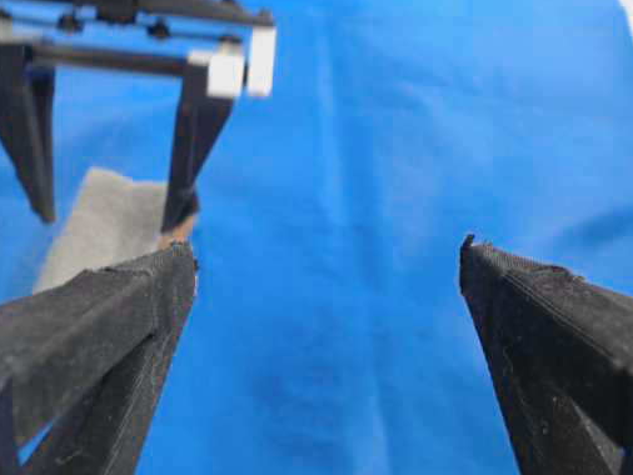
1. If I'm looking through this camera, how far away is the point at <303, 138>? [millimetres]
492 mm
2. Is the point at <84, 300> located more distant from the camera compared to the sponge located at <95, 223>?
No
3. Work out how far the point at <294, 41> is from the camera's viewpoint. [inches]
21.5 in
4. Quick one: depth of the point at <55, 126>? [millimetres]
477 mm
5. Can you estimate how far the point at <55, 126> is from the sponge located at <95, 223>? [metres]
0.104 m
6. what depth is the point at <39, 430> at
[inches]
3.9 in
